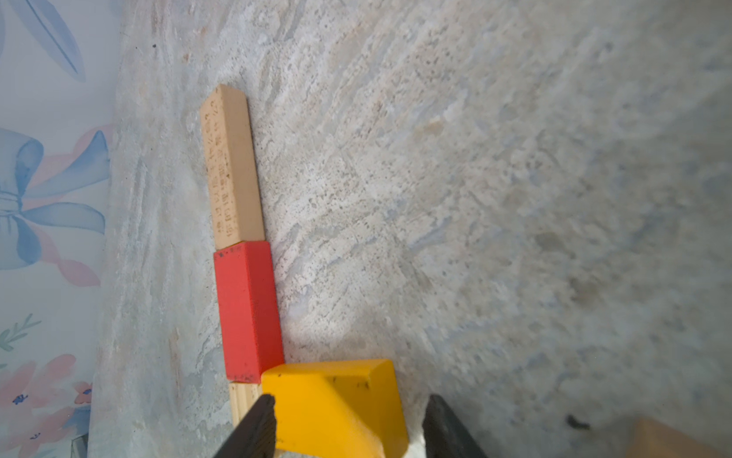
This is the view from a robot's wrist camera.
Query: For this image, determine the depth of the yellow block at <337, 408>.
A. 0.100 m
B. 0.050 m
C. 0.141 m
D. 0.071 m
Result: A
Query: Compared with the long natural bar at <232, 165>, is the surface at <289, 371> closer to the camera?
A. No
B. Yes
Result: B
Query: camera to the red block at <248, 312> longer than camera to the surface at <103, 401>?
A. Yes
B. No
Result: B
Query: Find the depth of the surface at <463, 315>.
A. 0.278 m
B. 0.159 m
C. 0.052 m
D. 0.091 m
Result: D
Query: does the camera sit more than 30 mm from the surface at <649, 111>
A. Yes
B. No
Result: A
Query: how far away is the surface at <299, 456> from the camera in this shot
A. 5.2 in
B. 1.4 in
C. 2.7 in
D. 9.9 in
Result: A
